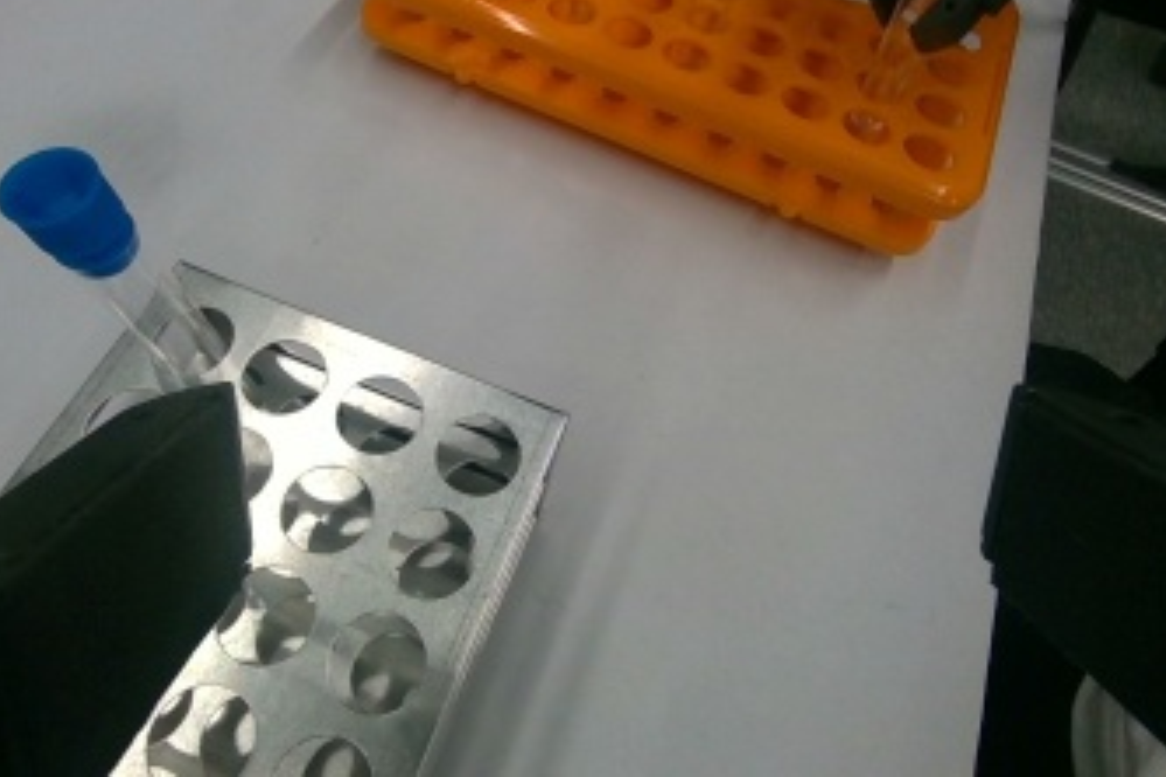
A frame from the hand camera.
The distance between the lens and the orange rack is two hundred sixty-four millimetres.
The distance between the lens and the blue screw cap is one hundred twenty-five millimetres.
The real width of the blue screw cap is roughly fifteen millimetres.
Measured point to point, the blue screw cap at pixel (57,201) and the orange rack at pixel (709,78) are two hundred eight millimetres apart.
